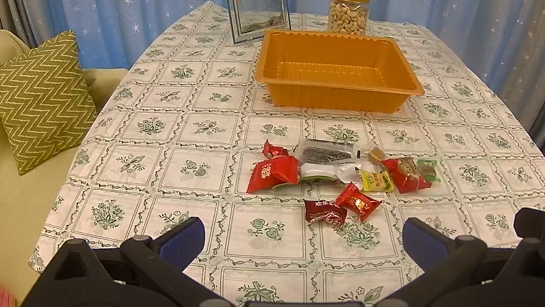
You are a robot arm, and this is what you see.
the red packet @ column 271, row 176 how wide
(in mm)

31 millimeters

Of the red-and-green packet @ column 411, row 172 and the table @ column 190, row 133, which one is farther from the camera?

The table

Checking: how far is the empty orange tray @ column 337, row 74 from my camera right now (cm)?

59.3 centimeters

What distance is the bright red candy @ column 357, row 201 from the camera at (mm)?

339 millimeters

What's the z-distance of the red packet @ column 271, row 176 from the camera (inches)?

13.6 inches

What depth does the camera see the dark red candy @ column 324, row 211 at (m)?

0.327 meters

